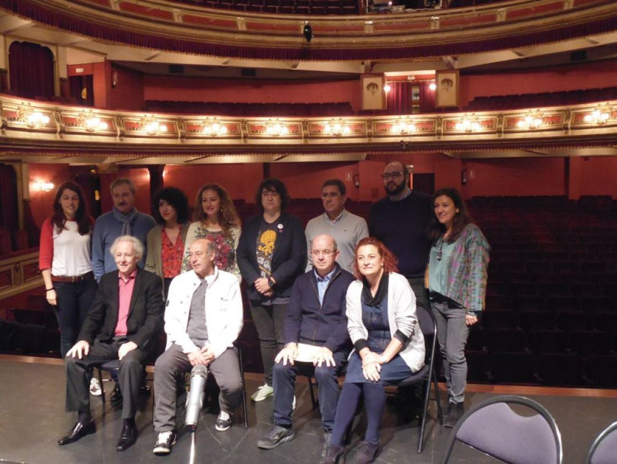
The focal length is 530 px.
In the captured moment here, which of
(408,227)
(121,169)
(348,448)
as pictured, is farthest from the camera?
(121,169)

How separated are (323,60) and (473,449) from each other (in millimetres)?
11557

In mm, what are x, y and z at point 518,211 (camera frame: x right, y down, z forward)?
(4757, -466, 11898)

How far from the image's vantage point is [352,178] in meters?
14.9

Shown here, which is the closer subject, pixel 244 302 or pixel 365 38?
pixel 244 302

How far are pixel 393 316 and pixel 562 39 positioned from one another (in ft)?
34.5

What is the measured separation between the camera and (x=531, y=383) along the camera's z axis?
4273mm

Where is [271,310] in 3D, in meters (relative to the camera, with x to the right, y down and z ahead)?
(-0.23, 0.49, 3.23)

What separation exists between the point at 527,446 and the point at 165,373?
5.83 feet

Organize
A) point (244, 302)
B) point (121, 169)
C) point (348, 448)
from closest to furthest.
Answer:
1. point (348, 448)
2. point (244, 302)
3. point (121, 169)

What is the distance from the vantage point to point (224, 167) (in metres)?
15.2

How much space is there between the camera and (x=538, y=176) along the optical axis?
14453mm

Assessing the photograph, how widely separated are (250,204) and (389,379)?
38.0ft

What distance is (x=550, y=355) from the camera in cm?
421

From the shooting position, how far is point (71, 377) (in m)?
2.80

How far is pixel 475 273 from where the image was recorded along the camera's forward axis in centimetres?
281

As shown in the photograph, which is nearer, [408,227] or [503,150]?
[408,227]

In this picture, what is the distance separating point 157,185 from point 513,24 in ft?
29.6

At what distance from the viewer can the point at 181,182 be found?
14773 millimetres

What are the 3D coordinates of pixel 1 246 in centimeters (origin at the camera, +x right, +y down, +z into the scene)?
(-491, 24, 840)

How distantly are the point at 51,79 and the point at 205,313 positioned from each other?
9.87 meters

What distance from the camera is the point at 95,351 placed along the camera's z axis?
2916mm

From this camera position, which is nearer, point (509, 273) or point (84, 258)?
point (84, 258)
